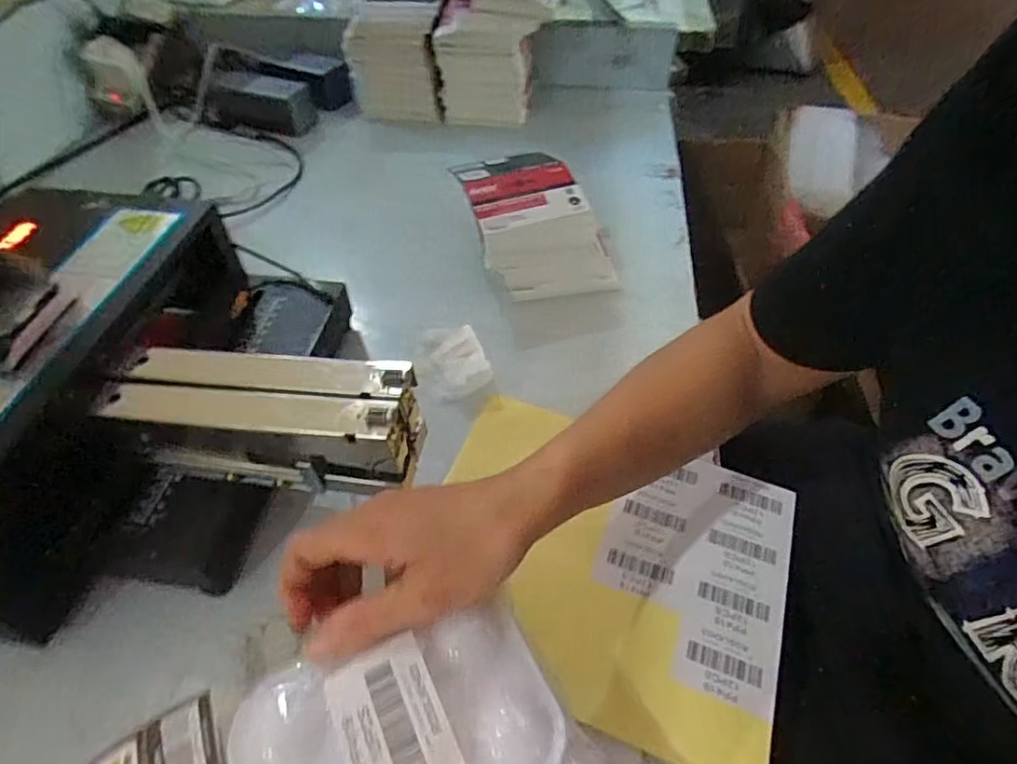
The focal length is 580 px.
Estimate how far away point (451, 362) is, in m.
0.489
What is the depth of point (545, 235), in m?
0.528
